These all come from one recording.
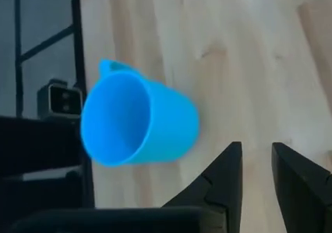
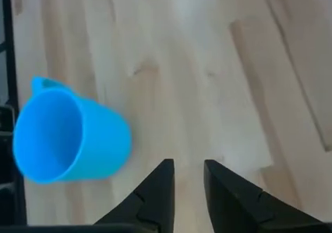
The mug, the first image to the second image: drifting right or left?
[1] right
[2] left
[2] left
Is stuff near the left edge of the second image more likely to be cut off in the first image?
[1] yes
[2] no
[2] no
